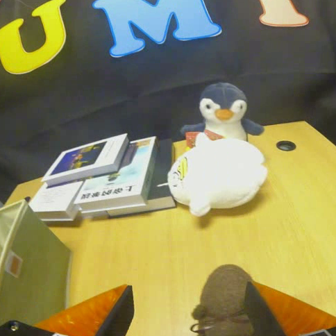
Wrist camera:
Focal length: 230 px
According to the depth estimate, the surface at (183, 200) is 43.8 centimetres from the camera.
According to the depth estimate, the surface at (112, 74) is 69.5 centimetres from the camera.
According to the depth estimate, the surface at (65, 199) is 50.8 centimetres from the camera.
